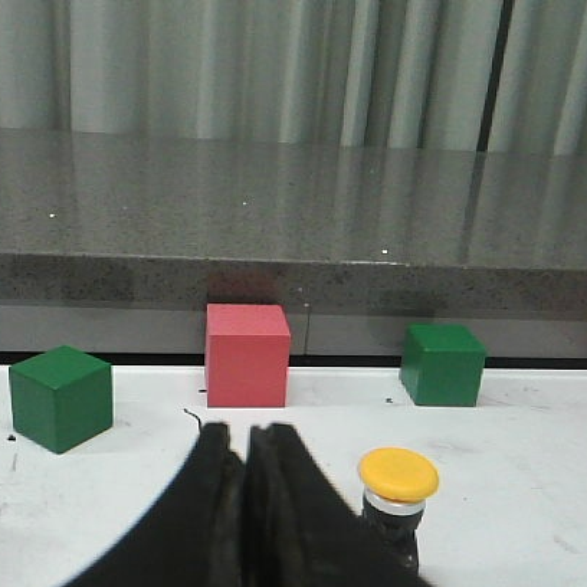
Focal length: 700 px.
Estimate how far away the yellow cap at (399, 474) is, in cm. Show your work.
Actual size ≈ 3.6 cm
Opposite edges: (358, 470), (438, 478)
Apparent size = sqrt((438 - 358)^2 + (478 - 470)^2) = 80 px
Depth = focal length * actual size / apparent size = 700 * 3.6 / 80 = 31.5 cm
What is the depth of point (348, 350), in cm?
60.0
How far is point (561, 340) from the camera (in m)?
0.614
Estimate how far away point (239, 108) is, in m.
1.017
